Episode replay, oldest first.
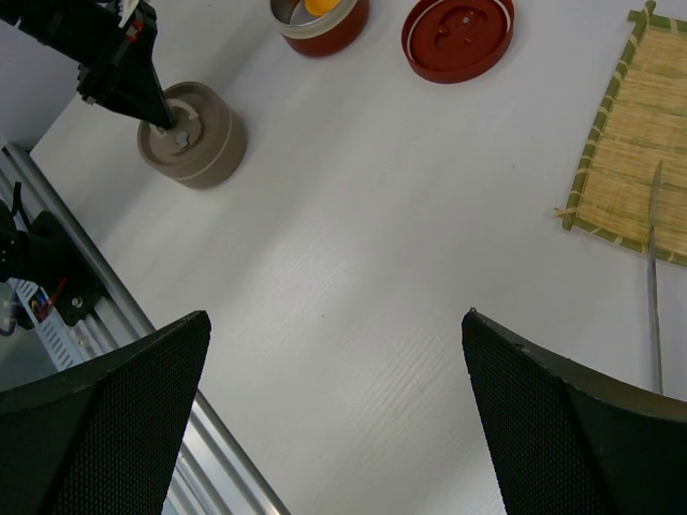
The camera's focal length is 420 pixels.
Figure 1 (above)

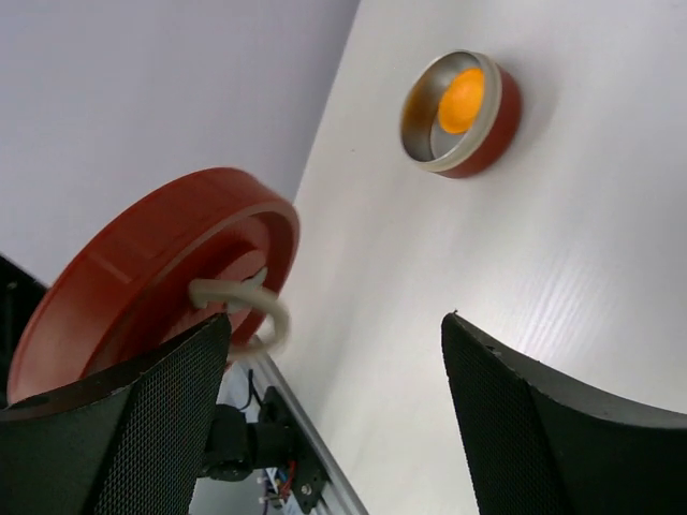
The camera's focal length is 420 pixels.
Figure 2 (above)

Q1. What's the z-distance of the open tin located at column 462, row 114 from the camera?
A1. about 15.6in

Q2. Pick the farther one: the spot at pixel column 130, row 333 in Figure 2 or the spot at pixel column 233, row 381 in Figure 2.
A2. the spot at pixel column 233, row 381 in Figure 2

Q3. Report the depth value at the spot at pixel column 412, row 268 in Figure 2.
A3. about 18.6in

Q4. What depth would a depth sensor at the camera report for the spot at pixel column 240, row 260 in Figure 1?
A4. about 19.1in

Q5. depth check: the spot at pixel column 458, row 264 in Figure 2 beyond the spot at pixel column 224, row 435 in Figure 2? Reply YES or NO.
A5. NO

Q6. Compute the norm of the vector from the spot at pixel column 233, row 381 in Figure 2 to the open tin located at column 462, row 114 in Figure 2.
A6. about 25.9in

